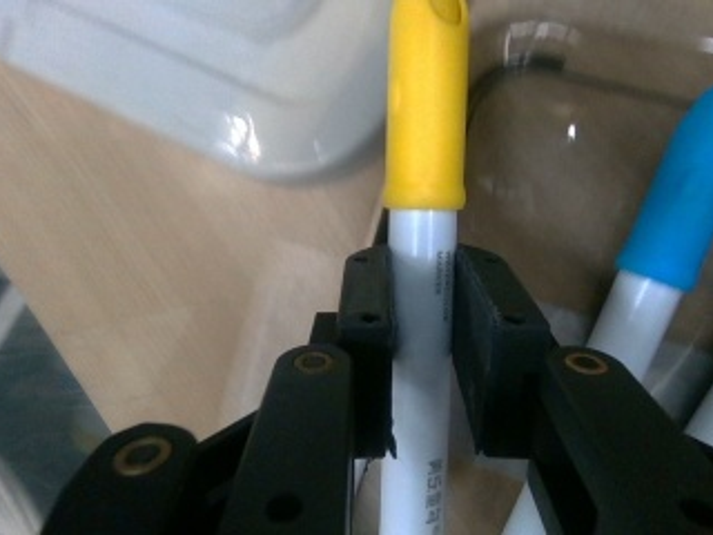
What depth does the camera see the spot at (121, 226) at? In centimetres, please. 17.0cm
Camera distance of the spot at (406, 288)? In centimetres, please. 9.7cm
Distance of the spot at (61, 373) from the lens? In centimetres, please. 18.2cm
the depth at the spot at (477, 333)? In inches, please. 3.2in
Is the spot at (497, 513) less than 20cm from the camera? yes
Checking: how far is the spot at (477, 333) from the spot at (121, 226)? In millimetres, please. 137mm
